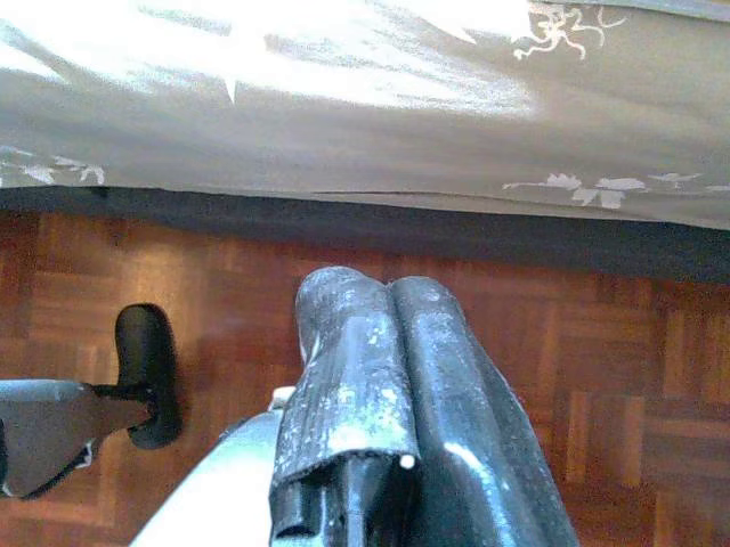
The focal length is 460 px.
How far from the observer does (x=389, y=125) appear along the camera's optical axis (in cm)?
32.1

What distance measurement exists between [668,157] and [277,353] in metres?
0.525

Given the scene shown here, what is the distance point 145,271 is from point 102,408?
0.783 feet

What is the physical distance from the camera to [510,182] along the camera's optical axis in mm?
382

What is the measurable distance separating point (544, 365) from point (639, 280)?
19.5 cm

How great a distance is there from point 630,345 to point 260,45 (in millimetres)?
678

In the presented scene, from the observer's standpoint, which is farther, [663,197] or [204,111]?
[663,197]

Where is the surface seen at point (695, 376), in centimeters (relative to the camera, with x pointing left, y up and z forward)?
(-51.3, -16.9, 69.1)

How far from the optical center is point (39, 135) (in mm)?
355

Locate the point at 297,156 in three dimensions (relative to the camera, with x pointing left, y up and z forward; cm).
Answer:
(5.2, 8.9, 36.8)

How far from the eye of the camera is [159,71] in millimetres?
284

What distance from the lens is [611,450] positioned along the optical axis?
2.243 ft

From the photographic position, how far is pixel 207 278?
66.6 centimetres

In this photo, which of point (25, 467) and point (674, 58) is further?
point (25, 467)

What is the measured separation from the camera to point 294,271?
0.668 meters

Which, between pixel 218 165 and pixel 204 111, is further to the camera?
pixel 218 165

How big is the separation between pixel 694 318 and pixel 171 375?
0.789 meters

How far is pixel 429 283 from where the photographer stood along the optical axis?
85 millimetres

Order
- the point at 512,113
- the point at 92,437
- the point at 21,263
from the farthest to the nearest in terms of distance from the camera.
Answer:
1. the point at 21,263
2. the point at 92,437
3. the point at 512,113

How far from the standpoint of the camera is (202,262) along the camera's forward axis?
666 millimetres

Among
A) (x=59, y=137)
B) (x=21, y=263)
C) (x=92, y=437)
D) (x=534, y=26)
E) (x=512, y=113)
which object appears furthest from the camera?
(x=21, y=263)

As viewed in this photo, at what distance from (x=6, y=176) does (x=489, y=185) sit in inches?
18.43

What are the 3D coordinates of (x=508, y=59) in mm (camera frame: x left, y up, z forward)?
(-88, 123, 270)
